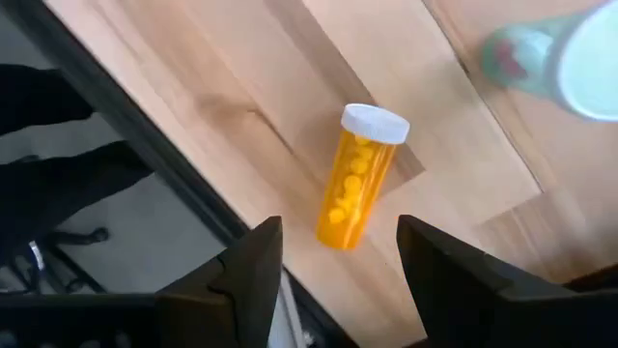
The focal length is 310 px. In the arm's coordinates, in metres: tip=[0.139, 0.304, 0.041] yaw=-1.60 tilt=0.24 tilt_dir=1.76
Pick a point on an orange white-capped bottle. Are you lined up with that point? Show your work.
Orange white-capped bottle: at (352, 179)
Where the gripper would land: (354, 195)
Error right in the picture ≈ -0.001 m
Error up in the picture ≈ 0.008 m
Picture right, in the arm's axes = (cos(yaw), sin(yaw)) = (cos(-1.60), sin(-1.60)) = (-0.029, -1.000)
Picture up, in the arm's axes = (-sin(yaw), cos(yaw)) = (1.000, -0.029)
Move = error right × picture right + error up × picture up = -0.001 × (-0.029, -1.000) + 0.008 × (1.000, -0.029) = (0.008, 0.001) m
Target = tip + move = (0.139, 0.304) + (0.008, 0.001) = (0.147, 0.305) m
Length of the move = √(0.008² + 0.001²) = 0.008 m
Lined up (within 0.02 m)? 0.008 < 0.02, so yes
